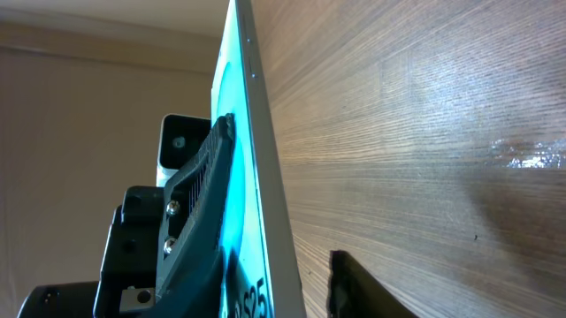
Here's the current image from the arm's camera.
| pixel 14,92 depth from viewpoint | 27 in. |
| range to pixel 204,18 | 29 in. |
| pixel 469,121 depth value | 8 in. |
